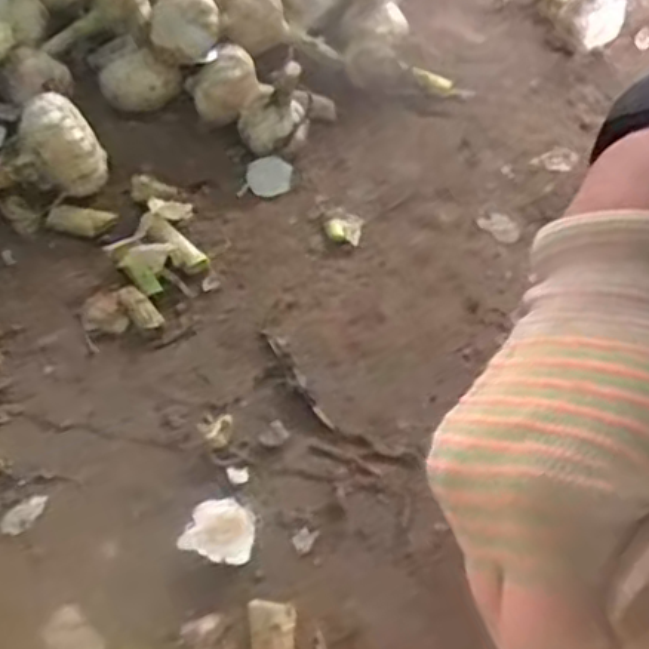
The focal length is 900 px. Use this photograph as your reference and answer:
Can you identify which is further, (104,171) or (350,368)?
(104,171)

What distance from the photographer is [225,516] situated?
464 mm

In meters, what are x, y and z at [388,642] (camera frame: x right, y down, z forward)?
(0.030, 0.148, 0.438)

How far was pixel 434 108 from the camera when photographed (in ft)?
2.358

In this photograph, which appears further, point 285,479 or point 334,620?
point 285,479

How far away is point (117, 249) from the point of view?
58.2cm

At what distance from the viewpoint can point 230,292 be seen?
1.912 ft

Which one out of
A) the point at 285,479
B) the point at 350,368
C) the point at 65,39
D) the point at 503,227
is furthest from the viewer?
the point at 65,39

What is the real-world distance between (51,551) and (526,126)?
0.460 meters

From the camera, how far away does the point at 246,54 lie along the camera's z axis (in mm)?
668

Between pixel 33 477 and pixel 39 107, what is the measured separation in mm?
252

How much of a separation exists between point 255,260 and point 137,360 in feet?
0.358

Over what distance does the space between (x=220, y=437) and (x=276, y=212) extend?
7.76 inches

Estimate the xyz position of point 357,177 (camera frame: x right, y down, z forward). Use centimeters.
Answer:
(2.4, -10.8, 65.8)

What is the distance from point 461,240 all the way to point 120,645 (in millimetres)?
331

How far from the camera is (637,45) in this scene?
802 millimetres

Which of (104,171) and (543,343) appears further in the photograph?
(104,171)

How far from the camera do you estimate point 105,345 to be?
21.73 inches

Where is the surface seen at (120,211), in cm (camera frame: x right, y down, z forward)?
(-14.1, -7.8, 61.8)

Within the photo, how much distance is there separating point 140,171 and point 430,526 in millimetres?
340

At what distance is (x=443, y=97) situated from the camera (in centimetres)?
72.7

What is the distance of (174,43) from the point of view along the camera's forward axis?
0.668m

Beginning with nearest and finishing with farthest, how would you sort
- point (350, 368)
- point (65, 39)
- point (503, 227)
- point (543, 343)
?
point (543, 343), point (350, 368), point (503, 227), point (65, 39)
